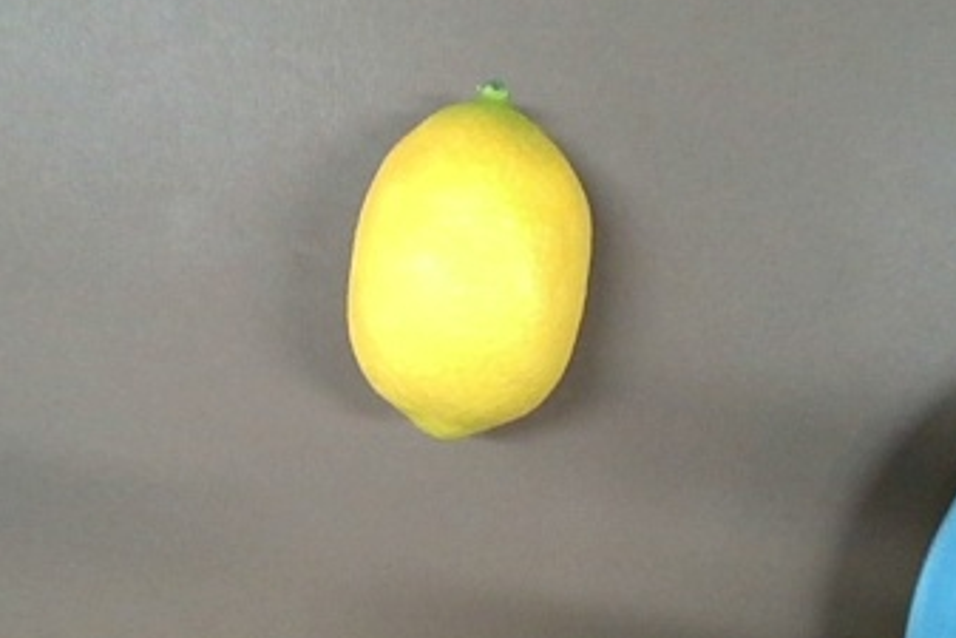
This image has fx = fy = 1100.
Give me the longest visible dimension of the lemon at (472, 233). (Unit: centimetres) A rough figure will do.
About 10 centimetres.
